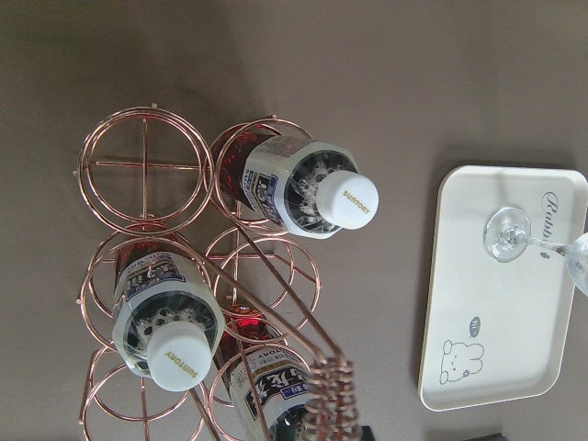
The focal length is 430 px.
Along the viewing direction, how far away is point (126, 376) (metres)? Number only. 0.423
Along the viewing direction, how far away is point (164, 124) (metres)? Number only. 0.394
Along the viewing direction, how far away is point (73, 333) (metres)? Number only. 0.402
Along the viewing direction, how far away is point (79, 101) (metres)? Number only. 0.370
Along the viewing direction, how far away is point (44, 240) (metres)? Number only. 0.381
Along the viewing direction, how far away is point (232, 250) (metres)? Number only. 0.433
